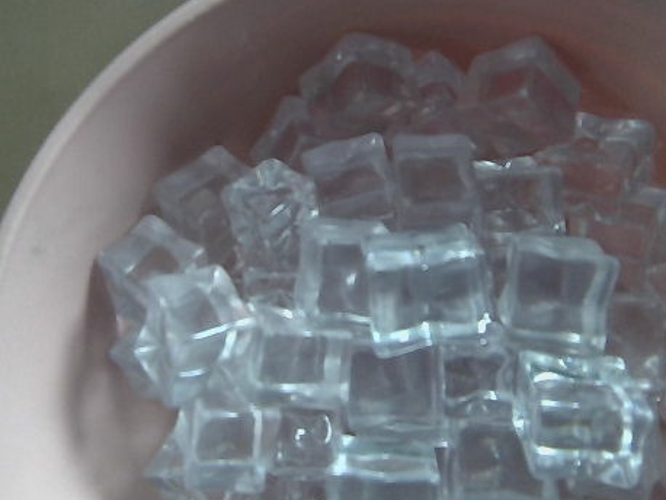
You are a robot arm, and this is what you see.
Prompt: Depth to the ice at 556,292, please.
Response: 16.1cm

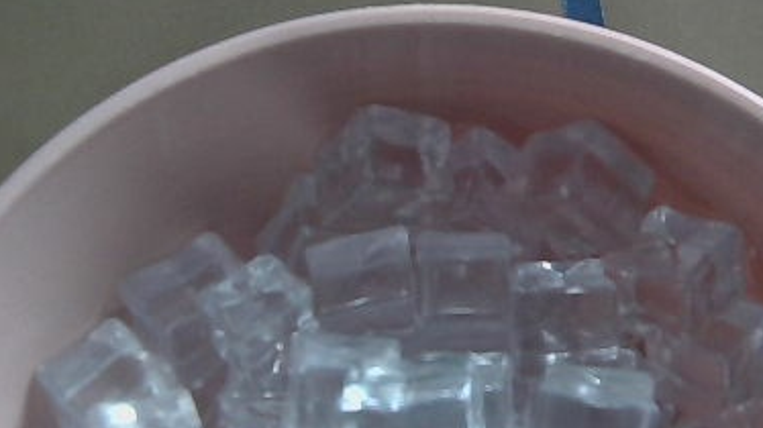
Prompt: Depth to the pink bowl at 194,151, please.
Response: 18.6cm

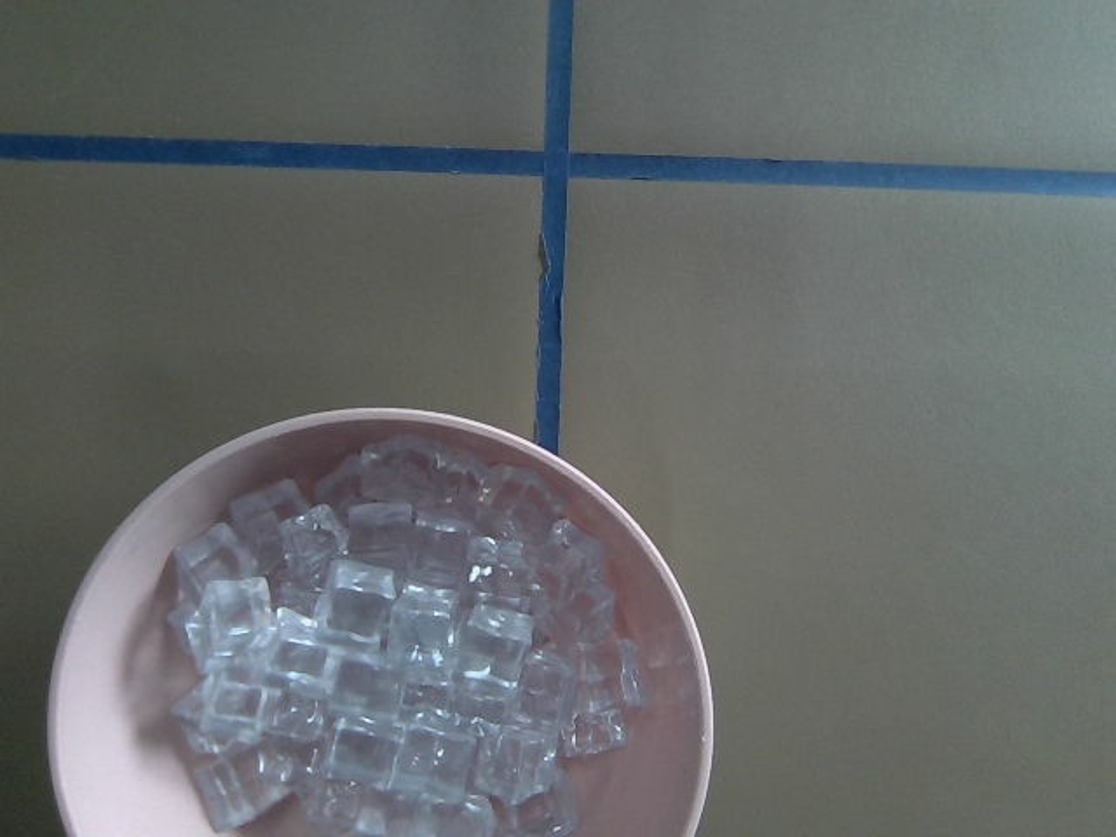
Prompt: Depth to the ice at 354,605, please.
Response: 27.0cm

